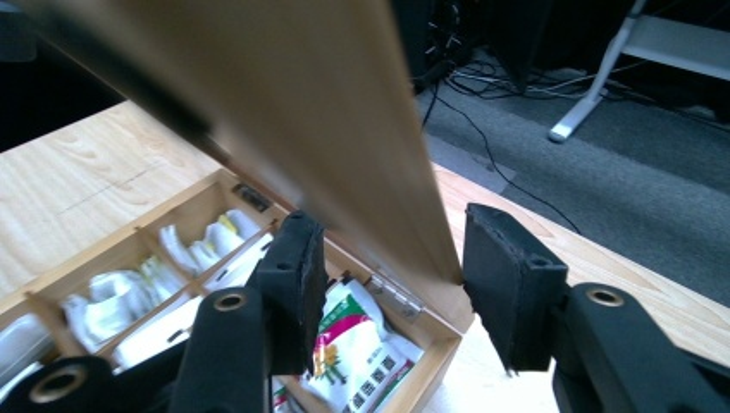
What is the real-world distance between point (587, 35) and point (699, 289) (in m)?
1.26

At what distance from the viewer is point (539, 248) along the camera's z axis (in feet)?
0.25

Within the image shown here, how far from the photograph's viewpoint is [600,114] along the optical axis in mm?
1675

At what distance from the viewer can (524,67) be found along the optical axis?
1.52 meters

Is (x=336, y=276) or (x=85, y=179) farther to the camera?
(x=85, y=179)

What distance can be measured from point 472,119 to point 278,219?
1.52 m

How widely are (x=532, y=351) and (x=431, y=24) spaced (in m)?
1.78

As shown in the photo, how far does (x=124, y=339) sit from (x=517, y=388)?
257 mm

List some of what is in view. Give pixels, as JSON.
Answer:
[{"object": "lid", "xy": [300, 104]}]

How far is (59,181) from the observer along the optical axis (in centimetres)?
40.6

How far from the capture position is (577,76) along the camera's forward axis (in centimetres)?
183.3

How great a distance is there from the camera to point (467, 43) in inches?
73.93

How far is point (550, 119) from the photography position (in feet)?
5.40

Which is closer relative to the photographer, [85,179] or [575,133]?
[85,179]

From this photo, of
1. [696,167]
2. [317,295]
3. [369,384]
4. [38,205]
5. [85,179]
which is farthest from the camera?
[696,167]

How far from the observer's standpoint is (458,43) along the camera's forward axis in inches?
72.11

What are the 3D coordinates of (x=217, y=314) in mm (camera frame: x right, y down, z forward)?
(-25, 18, 63)

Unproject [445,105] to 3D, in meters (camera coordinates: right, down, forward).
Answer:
(0.370, -0.460, 1.712)
